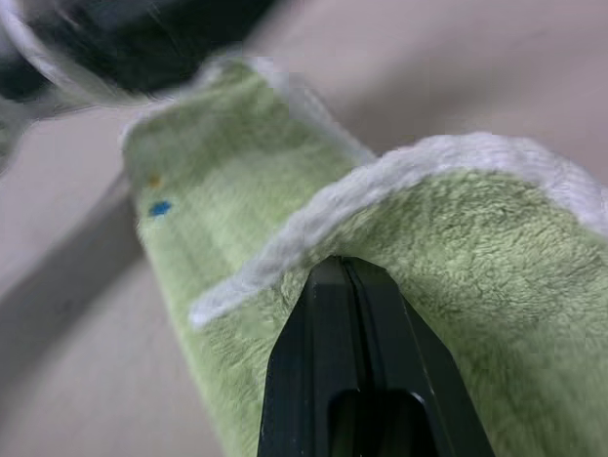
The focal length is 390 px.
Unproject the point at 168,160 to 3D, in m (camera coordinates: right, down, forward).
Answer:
(-0.076, -0.038, 0.215)

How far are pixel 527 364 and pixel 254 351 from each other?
0.07m

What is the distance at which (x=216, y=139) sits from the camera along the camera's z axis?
215 millimetres

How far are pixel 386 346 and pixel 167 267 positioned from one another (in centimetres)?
11.3

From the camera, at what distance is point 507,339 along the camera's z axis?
3.45 inches

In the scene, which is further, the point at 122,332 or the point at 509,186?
the point at 122,332

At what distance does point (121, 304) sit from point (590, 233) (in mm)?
198

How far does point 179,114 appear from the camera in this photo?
0.771 ft

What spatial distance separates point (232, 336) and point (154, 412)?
83mm

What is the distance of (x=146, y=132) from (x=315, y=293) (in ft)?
0.66

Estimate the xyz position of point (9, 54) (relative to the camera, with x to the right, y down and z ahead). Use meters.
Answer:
(-0.106, -0.062, 0.135)

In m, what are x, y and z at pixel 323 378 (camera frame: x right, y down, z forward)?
(0.003, 0.023, 0.059)

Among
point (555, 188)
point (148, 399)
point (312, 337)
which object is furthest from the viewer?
point (148, 399)

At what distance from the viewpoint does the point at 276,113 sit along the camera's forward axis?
0.21m

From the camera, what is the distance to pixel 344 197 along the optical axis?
9.2cm

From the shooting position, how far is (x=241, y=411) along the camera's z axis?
0.327 ft

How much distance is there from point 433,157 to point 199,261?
9.2 cm

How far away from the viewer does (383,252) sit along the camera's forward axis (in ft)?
0.32

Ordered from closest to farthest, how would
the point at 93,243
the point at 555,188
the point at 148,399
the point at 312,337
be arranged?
the point at 312,337, the point at 555,188, the point at 148,399, the point at 93,243

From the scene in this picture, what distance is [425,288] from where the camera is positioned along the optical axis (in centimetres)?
9.4

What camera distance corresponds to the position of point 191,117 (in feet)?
0.76

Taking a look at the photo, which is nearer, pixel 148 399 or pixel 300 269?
pixel 300 269
